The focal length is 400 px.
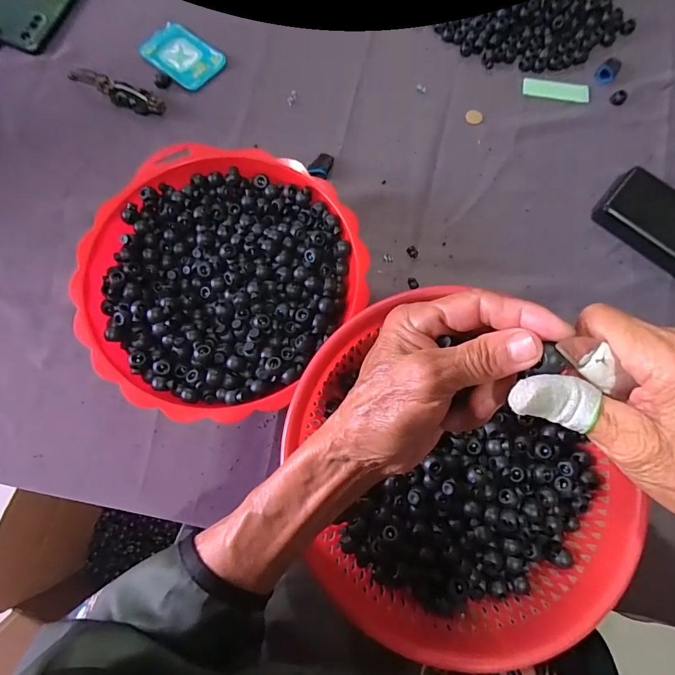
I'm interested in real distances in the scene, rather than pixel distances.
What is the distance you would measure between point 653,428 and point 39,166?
22.58 inches

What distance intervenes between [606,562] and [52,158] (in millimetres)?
639

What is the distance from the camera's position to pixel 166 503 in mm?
363

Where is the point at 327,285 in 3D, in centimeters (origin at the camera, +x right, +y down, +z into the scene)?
(-0.9, -4.7, 36.3)

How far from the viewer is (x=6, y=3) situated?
1.582 feet

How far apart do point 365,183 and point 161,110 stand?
0.832 ft

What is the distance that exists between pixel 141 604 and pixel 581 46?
71.5cm

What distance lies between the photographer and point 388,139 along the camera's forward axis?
18.65 inches

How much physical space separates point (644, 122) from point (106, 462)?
2.292ft

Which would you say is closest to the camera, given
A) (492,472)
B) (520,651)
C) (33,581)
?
(520,651)

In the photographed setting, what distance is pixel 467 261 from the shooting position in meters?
0.431

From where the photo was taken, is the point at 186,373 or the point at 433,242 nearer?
the point at 186,373

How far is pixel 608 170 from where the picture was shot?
0.464 metres

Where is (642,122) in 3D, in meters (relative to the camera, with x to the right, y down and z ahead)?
(0.363, -0.255, 0.477)

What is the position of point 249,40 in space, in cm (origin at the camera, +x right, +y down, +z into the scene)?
(-10.9, -36.9, 49.9)

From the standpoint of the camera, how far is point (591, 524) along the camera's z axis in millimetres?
310

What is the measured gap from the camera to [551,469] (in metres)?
0.316

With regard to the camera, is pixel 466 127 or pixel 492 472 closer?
pixel 492 472

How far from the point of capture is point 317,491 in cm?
21.6

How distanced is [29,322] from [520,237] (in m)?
0.521

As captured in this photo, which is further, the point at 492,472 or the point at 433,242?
the point at 433,242

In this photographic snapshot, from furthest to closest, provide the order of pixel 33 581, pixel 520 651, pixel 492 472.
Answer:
1. pixel 33 581
2. pixel 492 472
3. pixel 520 651

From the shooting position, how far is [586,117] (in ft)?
1.586
